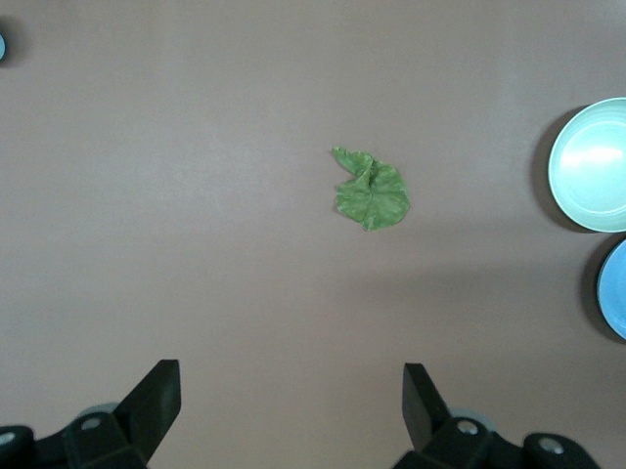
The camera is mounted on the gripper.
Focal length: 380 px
range to the dark-green wrinkly lettuce @ (x=372, y=190) (inches) = 23.5
foreground pick, the spot at (x=162, y=393) vs the spot at (x=316, y=373) = spot at (x=162, y=393)
the spot at (x=281, y=366) depth (inches) = 25.0
